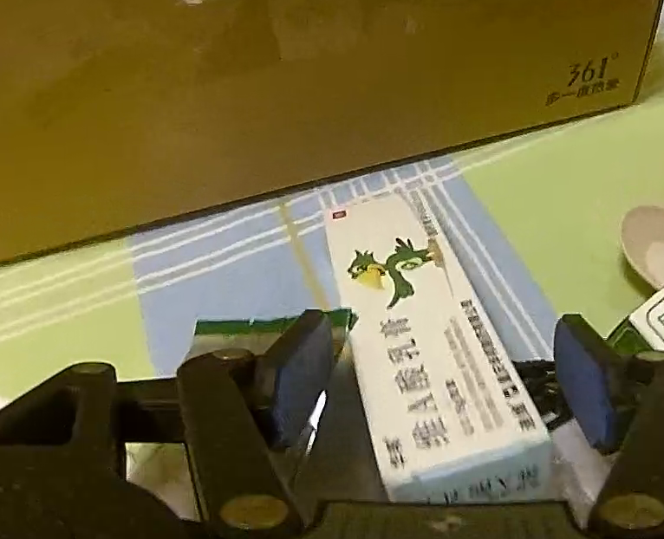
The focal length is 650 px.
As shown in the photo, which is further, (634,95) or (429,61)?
(634,95)

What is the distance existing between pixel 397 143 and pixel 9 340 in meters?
0.18

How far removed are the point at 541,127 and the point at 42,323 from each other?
0.23 m

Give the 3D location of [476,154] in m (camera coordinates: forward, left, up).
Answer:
(0.266, -0.061, 0.048)

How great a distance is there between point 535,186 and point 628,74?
0.07 m

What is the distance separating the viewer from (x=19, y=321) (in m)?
0.25

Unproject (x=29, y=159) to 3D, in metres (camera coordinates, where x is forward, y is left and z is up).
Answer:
(0.221, 0.115, 0.036)

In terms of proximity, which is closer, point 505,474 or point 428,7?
point 505,474

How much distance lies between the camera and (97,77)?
198mm

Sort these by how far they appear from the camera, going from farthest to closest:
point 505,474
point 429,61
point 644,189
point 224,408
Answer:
1. point 644,189
2. point 429,61
3. point 505,474
4. point 224,408

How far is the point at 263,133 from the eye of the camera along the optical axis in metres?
0.24

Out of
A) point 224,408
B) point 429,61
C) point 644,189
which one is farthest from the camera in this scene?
point 644,189

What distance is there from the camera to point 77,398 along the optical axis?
9.1 centimetres

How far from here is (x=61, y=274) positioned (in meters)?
0.27

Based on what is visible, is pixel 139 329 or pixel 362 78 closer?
pixel 362 78

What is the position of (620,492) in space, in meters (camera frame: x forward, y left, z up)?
(0.064, -0.031, -0.026)

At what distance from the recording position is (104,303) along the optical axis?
254 mm

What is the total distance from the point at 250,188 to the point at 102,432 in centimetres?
18.6

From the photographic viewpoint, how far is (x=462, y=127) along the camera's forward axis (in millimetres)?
256

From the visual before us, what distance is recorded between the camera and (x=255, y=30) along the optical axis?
196 millimetres

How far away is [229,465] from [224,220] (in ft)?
0.65

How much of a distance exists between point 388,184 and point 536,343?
91 mm

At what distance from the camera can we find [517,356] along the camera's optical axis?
8.49 inches
